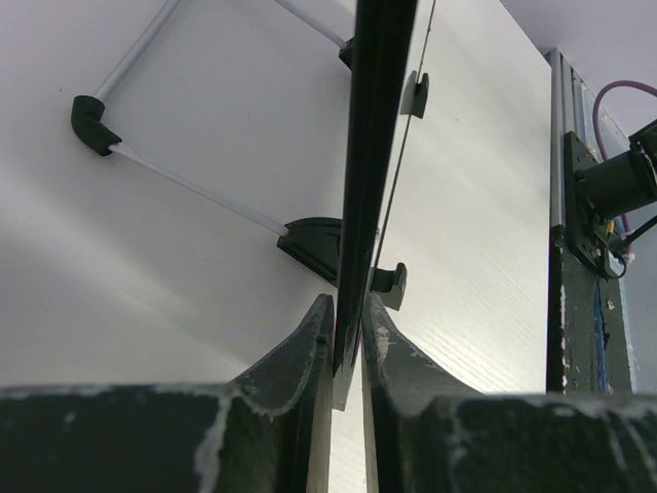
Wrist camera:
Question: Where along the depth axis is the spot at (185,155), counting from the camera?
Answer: roughly 8.2 in

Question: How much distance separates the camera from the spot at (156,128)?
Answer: roughly 8.0 in

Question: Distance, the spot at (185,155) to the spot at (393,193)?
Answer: roughly 5.4 in

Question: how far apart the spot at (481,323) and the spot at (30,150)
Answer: roughly 10.6 in

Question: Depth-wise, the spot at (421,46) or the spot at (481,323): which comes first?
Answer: the spot at (481,323)

